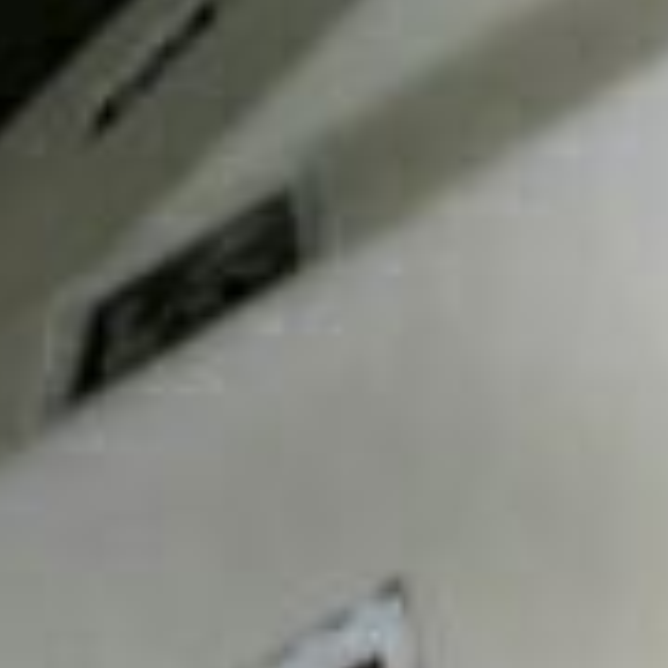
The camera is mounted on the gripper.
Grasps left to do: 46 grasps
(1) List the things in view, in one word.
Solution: Surfaces
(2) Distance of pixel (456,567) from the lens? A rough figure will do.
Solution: 95mm
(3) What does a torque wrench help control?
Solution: It helps control how tightly a bolt or nut is turned.
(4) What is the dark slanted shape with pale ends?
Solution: It is a flat, roughly rectangular thing with a mottled dark middle, but it's too unclear to name.
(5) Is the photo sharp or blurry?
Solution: The photo is blurry.
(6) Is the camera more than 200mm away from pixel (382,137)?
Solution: no
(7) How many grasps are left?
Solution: There are 46 grasps left to do.
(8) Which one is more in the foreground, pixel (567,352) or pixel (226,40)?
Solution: pixel (567,352)
